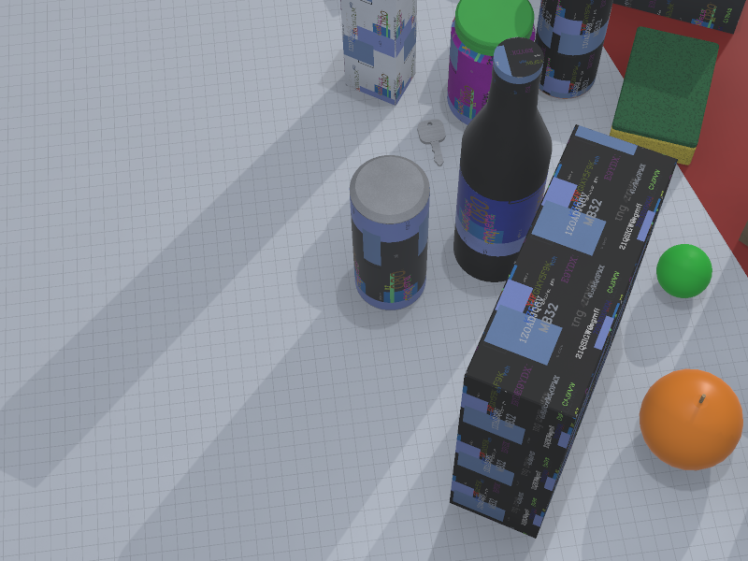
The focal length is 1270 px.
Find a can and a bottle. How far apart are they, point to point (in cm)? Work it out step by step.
Can: pixel (390, 231), depth ~ 83.0 cm
Bottle: pixel (502, 165), depth ~ 81.6 cm
Difference in the image plane ~ 8.3 cm
Depth difference = 83.0 - 81.6 = 1.4 cm
Straight-line distance = sqrt(difference in the image plane**2 + depth difference**2) = sqrt(8.3**2 + 1.4**2) = 8.4 cm
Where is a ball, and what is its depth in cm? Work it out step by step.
Position in the image: (683, 270)
Opposite edges: (665, 251), (703, 290)
Apparent span = sqrt((703 - 665)**2 + (290 - 251)**2) = 54 px
Real span ~ 3.9 cm
Depth = focal length * real span / apparent span = 1270 * 3.9 / 54 = 91.7 cm
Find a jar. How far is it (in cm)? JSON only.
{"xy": [479, 47], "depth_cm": 92.2}
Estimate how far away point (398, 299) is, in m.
0.918
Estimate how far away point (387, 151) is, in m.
1.003
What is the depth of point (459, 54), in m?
0.942
